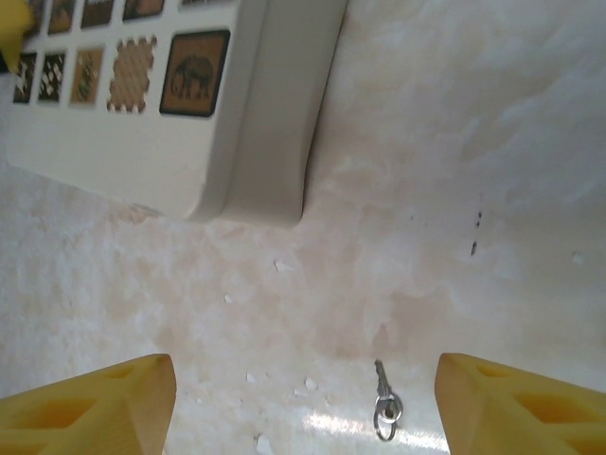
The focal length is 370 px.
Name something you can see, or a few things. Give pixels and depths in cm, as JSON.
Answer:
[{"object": "small silver key", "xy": [383, 397], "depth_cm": 19.4}]

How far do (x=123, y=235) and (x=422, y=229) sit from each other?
0.273 meters

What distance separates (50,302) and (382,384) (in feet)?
1.287

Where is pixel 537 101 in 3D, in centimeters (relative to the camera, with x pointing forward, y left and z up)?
(16.5, -10.5, 5.8)

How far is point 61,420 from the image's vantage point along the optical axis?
0.072 m

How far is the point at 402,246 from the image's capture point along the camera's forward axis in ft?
0.639

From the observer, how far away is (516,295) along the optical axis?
16.5cm

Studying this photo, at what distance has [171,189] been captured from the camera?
6.72 inches

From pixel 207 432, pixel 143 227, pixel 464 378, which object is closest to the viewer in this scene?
pixel 464 378

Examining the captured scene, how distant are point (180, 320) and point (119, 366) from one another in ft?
0.718

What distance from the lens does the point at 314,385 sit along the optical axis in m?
0.218

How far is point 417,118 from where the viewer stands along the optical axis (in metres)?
0.195

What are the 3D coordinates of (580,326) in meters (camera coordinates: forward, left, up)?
(0.151, -0.114, -0.039)

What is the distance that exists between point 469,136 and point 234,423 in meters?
0.228

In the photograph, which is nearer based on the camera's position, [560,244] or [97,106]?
[560,244]

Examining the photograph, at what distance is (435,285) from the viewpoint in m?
0.185

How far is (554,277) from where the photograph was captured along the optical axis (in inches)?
6.18

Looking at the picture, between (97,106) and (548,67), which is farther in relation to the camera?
(97,106)
